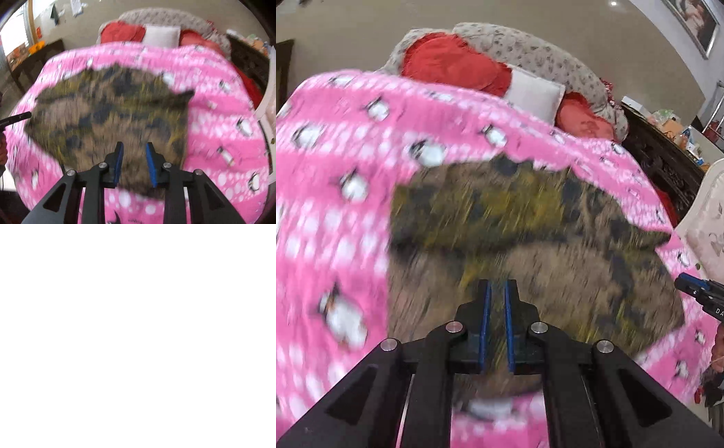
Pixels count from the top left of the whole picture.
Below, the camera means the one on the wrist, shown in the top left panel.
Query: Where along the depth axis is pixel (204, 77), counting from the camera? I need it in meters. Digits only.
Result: 0.249
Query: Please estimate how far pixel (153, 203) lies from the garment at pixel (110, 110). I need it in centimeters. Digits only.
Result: 18.3
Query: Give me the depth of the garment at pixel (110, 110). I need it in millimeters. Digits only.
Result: 211
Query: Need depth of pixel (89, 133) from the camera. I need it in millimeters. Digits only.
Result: 181
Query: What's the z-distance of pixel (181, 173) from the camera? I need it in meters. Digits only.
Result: 0.064
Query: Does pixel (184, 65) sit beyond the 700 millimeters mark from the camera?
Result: no
